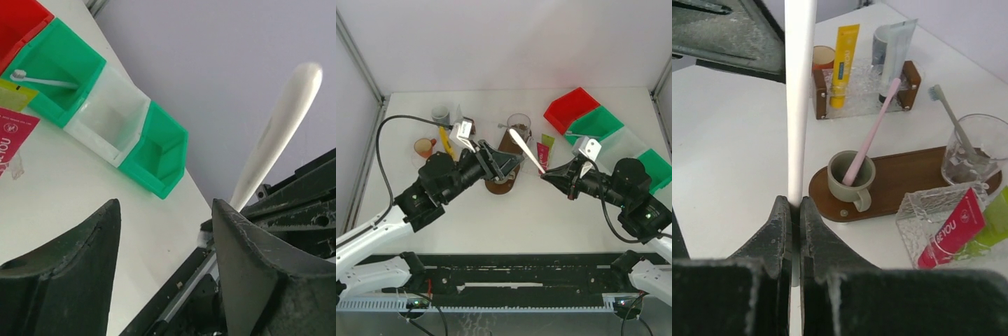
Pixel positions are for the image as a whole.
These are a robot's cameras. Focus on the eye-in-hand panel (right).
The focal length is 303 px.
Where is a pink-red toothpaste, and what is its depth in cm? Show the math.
Location: (952, 227)
Edges: (942, 225), (966, 243)
Size in the image = √((966 − 942)² + (243 − 225)²) = 30 px
Real size ≈ 3.2 cm
Distance = focal length × real size ÷ size in the image = 303 × 3.2 ÷ 30 = 32.3 cm
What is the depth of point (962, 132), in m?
0.41
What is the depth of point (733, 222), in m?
0.47
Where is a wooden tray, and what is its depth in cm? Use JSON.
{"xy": [914, 175], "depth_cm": 47.6}
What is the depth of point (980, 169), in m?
0.40
